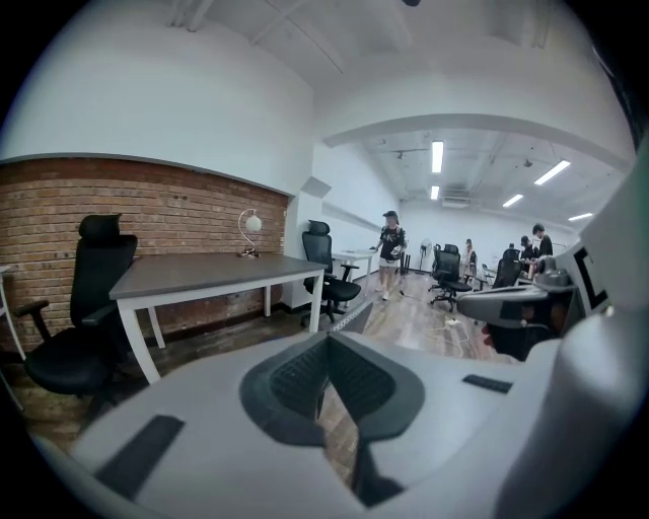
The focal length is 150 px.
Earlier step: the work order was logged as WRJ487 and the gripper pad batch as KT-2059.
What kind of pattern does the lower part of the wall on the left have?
It has a pattern of reddish-brown bricks laid in rows with lighter mortar lines.
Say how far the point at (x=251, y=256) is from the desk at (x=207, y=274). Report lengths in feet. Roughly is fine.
2ft
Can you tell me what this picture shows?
A wide fisheye view of a bright office-like room with desks, black swivel chairs and several people in the background, with parts of the device holding the camera in the foreground.
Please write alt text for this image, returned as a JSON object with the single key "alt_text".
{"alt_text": "Fisheye view of a white-walled room with desks, black office chairs and a few people in the distance"}
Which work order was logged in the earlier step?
The work order was logged as WRJ487.
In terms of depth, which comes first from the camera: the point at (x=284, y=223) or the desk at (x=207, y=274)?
the desk at (x=207, y=274)
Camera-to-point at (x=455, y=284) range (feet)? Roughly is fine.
7ft
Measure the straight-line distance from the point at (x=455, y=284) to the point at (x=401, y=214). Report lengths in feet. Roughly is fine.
13ft
